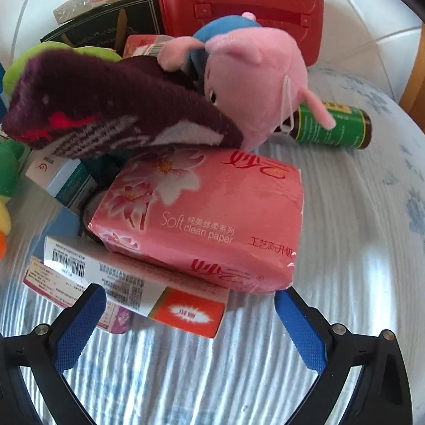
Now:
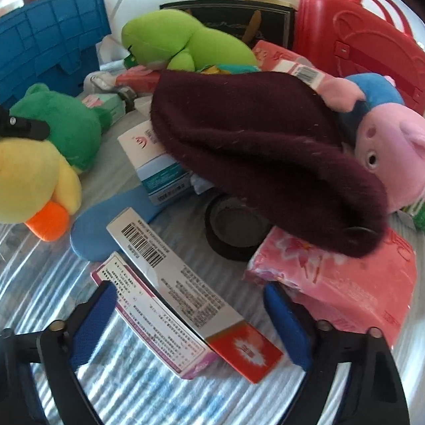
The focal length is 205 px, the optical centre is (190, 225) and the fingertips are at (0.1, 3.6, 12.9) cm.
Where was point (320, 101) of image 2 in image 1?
[160, 68]
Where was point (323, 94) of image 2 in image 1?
[161, 61]
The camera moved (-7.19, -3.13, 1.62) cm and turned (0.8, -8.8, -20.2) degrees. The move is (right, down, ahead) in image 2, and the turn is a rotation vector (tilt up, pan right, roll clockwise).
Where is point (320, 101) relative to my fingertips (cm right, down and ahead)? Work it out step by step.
In image 1: (160, 68)
Lens distortion: too large to triangulate
Estimated depth ≈ 13.6 cm
Right of the camera ≈ 12.1 cm
Down from the camera ≈ -11.7 cm
Offset = (right, down, depth) - fingertips = (12.1, -11.7, 13.6) - (0.1, 3.6, 12.9) = (12.0, -15.3, 0.7) cm
Between the fingers? no
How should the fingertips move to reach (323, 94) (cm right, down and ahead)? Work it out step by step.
In image 1: (161, 61)
Lens distortion: too large to triangulate
Estimated depth ≈ 13.3 cm
Right of the camera ≈ 12.6 cm
Down from the camera ≈ -12.4 cm
Offset = (right, down, depth) - fingertips = (12.6, -12.4, 13.3) - (0.1, 3.6, 12.9) = (12.5, -16.0, 0.4) cm
Between the fingers? no
